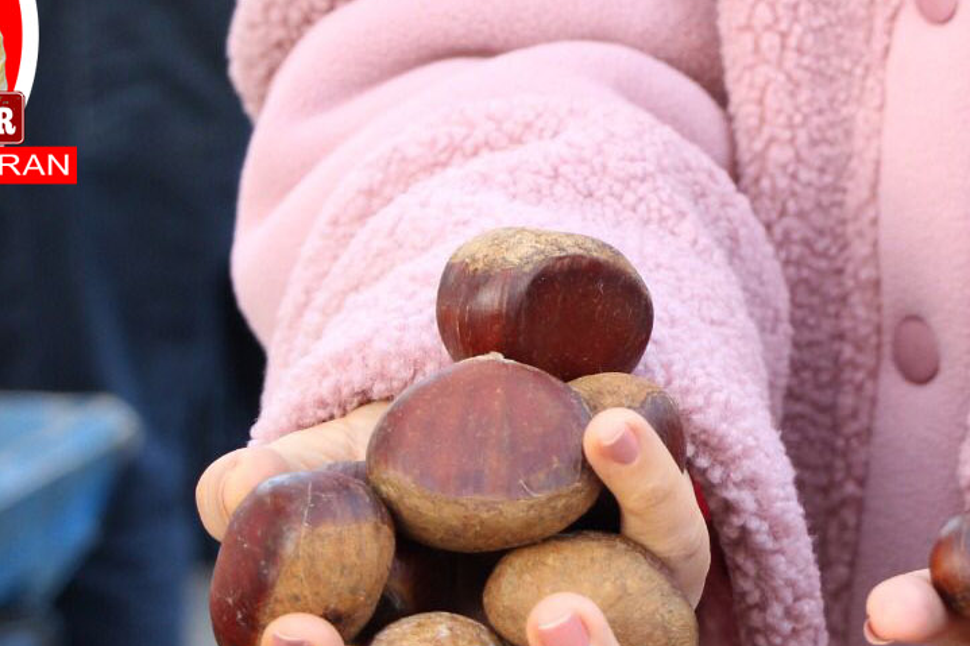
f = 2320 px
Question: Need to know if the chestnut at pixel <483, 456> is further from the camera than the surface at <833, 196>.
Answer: nope

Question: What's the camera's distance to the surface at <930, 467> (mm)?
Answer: 583 millimeters

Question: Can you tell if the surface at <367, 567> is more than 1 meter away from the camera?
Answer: nope

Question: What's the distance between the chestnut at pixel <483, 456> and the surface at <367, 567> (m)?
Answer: 0.030 meters

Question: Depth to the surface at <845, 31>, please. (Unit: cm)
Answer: 59.9 centimeters

